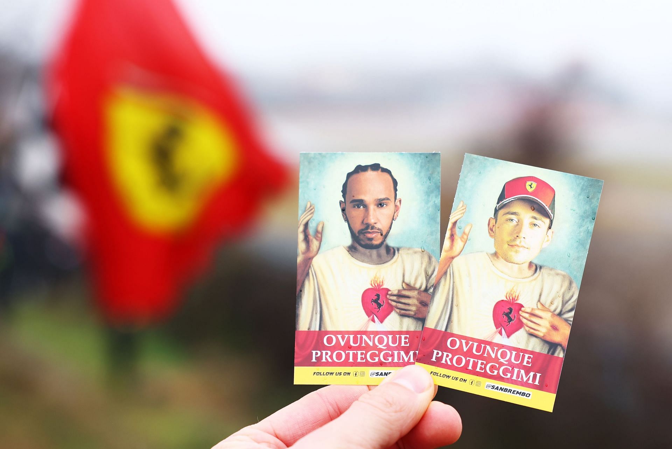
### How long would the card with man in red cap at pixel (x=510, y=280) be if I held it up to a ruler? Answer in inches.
about 3.3 inches

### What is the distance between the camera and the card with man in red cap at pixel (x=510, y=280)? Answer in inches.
about 8.0 inches

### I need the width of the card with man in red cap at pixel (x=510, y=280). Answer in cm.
about 5.2 centimeters

